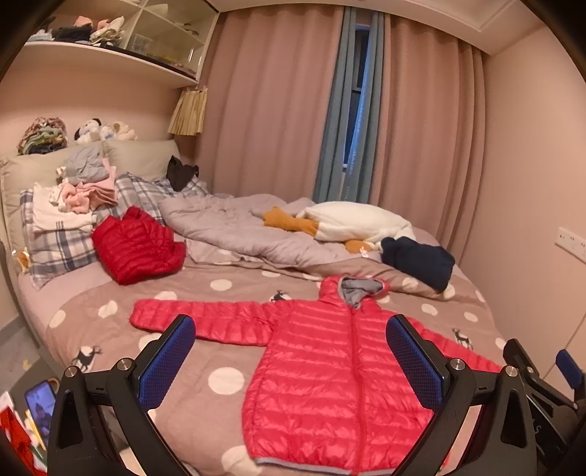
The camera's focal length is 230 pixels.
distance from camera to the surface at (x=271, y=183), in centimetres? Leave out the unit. 161.4
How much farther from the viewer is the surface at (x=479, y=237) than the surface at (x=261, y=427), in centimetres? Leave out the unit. 96.8
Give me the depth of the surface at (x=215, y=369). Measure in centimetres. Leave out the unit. 38.3
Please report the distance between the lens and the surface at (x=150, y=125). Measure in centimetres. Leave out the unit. 126.1
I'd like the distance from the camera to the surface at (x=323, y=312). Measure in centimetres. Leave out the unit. 57.8
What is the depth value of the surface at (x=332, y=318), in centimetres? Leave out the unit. 56.0
